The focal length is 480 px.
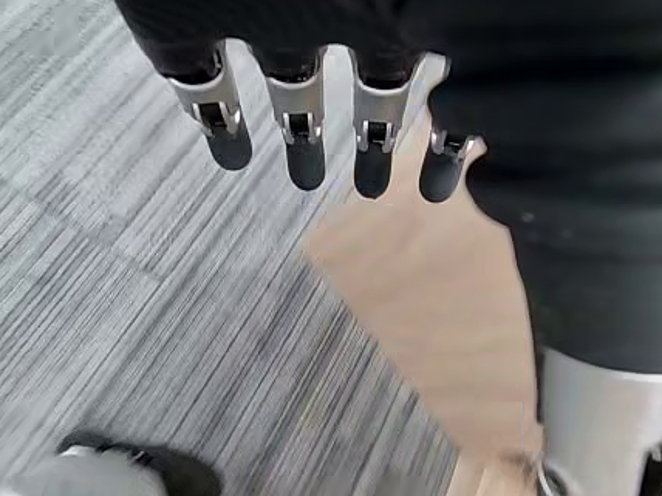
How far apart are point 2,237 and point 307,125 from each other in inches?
20.28

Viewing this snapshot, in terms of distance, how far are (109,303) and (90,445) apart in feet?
0.53

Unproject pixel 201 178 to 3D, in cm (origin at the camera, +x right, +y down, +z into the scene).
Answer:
(-16.9, -9.0, 65.1)

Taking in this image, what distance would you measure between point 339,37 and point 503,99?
33mm

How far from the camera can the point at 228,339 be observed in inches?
23.79

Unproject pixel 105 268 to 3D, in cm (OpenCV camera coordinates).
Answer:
(-26.5, 2.5, 57.4)

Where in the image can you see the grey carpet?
[17,261]

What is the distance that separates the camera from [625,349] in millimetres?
59

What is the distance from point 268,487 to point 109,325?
275 mm

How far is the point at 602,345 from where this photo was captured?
6.0 cm

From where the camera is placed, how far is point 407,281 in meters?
0.54

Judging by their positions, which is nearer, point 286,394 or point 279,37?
point 279,37

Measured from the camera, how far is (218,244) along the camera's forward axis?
63.5cm

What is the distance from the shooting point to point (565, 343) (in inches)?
2.54

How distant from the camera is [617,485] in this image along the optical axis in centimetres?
6.9

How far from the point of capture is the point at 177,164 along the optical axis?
2.115 ft

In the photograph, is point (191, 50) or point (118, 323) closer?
point (191, 50)

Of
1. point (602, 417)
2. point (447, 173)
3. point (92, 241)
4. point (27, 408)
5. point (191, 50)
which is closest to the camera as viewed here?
point (602, 417)
